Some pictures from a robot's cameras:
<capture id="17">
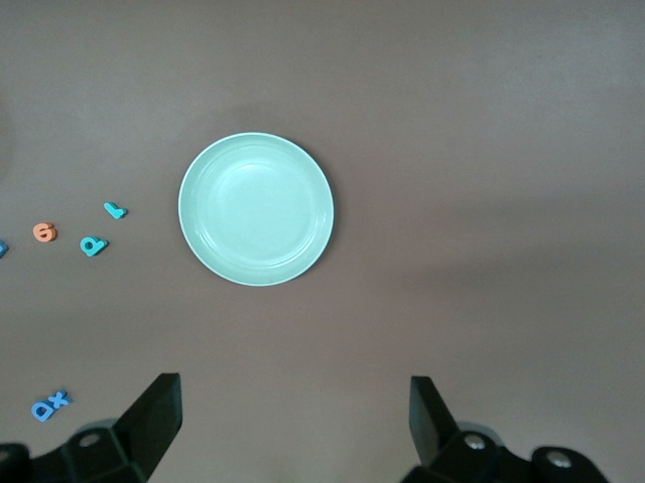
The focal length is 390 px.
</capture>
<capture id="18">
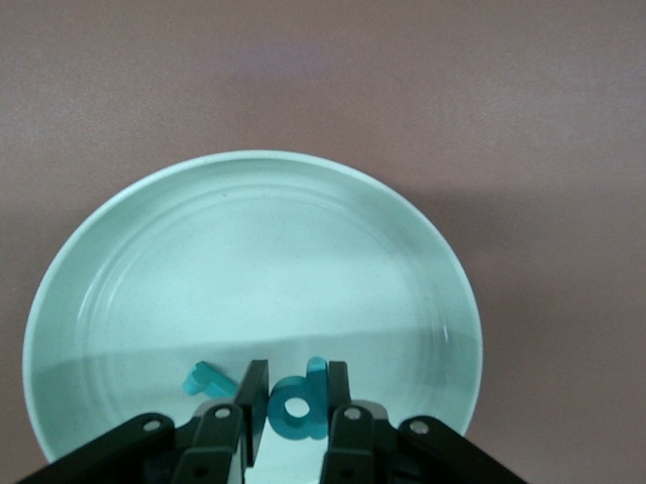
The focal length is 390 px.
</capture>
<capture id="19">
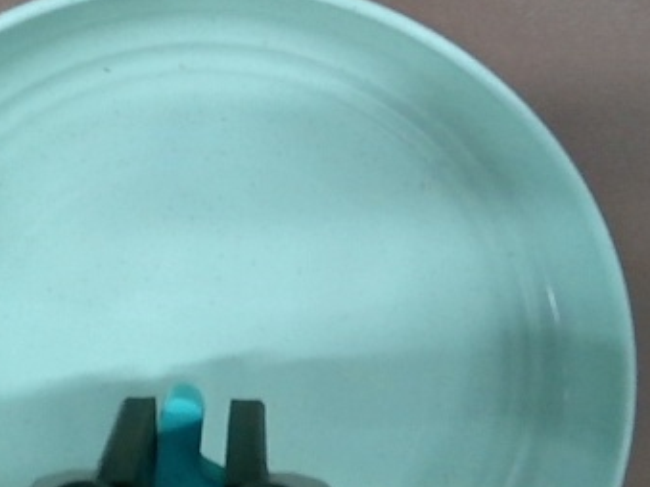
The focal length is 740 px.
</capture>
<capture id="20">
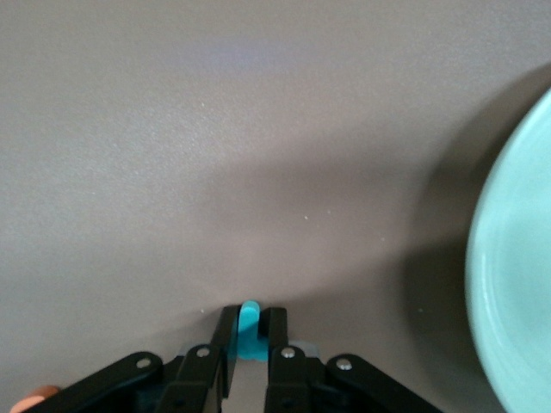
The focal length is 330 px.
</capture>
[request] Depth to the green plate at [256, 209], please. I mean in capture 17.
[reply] 51.9 cm
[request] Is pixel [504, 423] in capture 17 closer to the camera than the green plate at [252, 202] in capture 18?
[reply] no
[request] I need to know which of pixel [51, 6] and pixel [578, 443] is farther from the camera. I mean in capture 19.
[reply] pixel [578, 443]
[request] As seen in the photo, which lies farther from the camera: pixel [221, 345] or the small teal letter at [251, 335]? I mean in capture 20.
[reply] the small teal letter at [251, 335]
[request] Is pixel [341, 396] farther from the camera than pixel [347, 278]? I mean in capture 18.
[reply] no
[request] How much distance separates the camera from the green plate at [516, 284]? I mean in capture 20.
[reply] 14.4 cm
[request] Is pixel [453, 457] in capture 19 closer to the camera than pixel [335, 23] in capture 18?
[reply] no
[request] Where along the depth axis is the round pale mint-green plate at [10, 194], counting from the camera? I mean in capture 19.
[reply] 16.6 cm
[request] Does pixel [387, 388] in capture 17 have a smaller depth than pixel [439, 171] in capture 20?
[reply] no
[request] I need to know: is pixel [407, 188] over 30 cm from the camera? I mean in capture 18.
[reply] no
